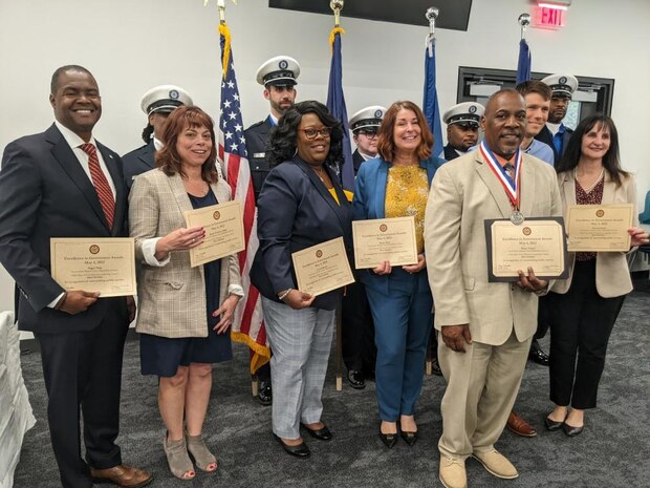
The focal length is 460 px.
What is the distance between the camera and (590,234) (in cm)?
210

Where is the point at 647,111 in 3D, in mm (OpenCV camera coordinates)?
(3688, -1511, 5297)

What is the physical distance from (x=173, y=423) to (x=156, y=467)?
30cm

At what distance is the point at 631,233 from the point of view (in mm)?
2117

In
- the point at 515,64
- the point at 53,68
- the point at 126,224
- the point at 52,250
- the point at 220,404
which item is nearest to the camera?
the point at 52,250

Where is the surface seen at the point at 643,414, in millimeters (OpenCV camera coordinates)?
(1852, 989, 2695)

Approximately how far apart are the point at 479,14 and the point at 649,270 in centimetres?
373

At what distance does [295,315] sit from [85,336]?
33.0 inches

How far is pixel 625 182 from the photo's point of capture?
220cm

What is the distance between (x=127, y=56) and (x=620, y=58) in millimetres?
5034

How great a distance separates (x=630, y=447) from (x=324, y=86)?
347 centimetres

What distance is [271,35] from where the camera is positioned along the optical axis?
4.00 m

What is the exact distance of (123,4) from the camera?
360cm

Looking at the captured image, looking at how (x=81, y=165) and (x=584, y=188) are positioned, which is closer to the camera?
(x=81, y=165)

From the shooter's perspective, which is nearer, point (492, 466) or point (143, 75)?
point (492, 466)

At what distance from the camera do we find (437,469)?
2.14m

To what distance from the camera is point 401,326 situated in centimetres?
218

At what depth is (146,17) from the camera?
366cm

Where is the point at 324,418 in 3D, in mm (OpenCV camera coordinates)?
(-3, 995, 2646)

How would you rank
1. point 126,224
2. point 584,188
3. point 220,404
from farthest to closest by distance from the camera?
point 220,404, point 584,188, point 126,224

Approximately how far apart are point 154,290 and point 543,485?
1.87m

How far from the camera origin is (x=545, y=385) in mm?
3057

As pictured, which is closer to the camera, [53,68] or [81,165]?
[81,165]
